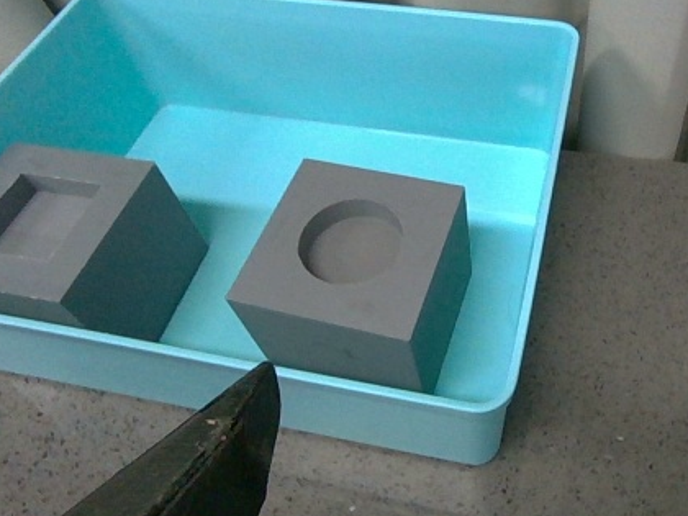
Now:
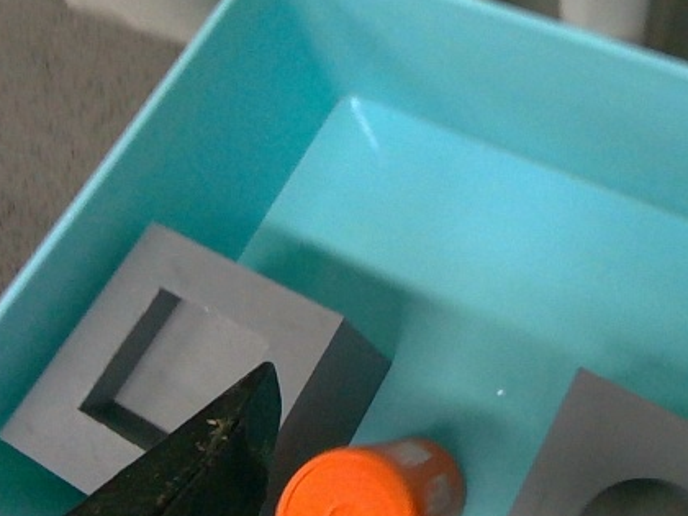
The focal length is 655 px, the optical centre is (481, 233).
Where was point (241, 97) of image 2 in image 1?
[80, 82]
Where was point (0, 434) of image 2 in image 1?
out of view
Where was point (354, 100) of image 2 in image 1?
[171, 106]
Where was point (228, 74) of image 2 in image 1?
[69, 63]
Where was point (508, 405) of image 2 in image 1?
hidden
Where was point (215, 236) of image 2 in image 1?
hidden
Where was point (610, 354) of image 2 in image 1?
hidden
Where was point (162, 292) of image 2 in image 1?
[22, 176]
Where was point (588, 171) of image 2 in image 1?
[337, 112]
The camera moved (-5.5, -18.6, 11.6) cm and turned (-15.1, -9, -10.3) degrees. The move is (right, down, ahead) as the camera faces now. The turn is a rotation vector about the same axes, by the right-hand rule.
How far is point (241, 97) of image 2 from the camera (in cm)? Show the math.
Same point in image 1: (80, 82)
Lens distortion: small
Without the rotation = (80, 82) rotated by (15.1, 9, 10.3) degrees = (223, -161)
Disparity in y = -161 - 97 = -258 px
Pixels from centre = -161 - 233 = -394 px
Depth = (focal length × move down - pixels from centre × move ahead) / disparity = (655 × (-18.6) - (-394) × 11.6) / (-258) = (-12183 - (-4570.4)) / (-258) = -7612.6 / (-258) = 29.5 cm
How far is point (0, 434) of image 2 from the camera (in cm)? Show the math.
Same point in image 1: out of view, so can't triangulate
Depth ≈ 22.4 cm
